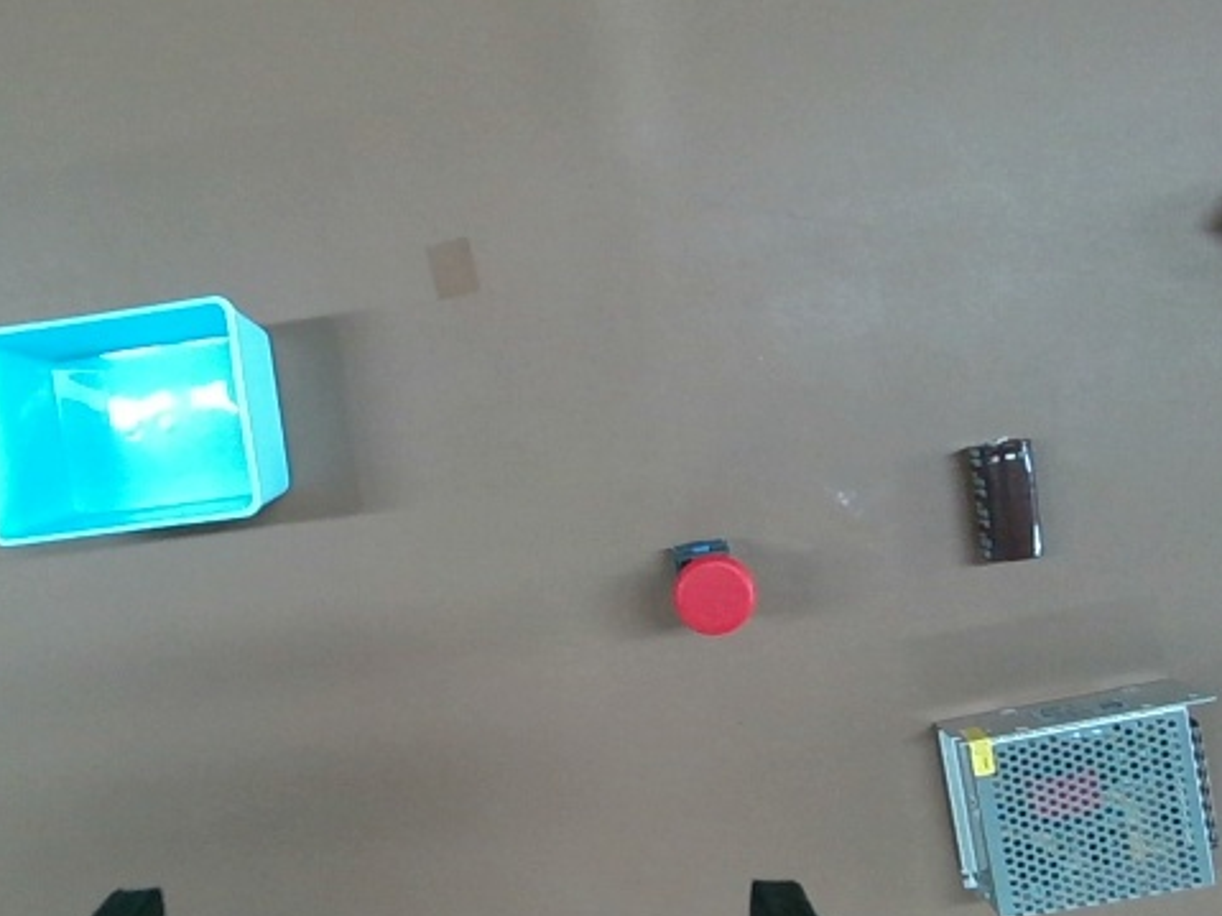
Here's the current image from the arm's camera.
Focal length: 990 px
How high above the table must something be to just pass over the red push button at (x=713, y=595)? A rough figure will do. 0.08m
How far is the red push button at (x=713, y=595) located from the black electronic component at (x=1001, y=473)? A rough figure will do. 0.17m
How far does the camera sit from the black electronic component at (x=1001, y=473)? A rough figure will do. 0.51m
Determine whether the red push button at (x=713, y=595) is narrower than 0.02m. no
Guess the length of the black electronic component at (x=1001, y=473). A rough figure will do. 0.06m
